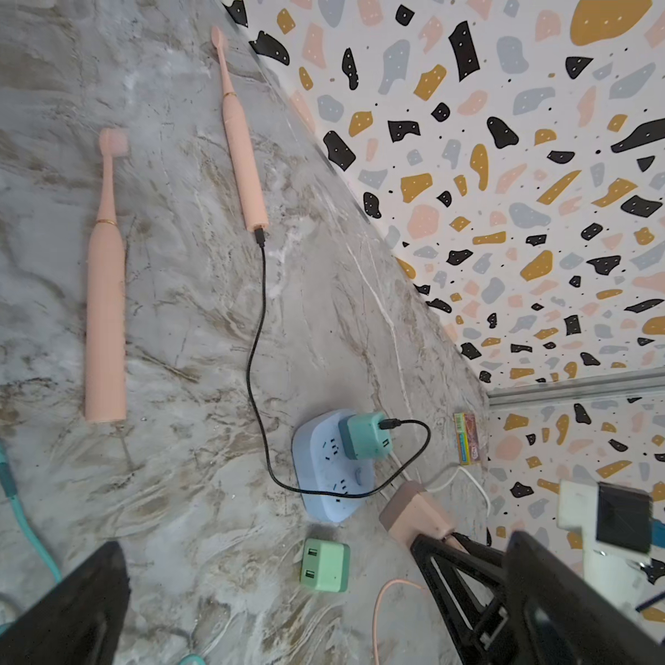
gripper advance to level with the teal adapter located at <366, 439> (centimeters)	24
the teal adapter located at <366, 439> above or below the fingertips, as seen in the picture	above
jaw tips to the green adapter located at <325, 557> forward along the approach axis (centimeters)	17
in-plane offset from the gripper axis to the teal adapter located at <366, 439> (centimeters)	6 to the right and 16 down
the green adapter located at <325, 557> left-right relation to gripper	right
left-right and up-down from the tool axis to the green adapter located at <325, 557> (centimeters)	2 to the right and 25 down
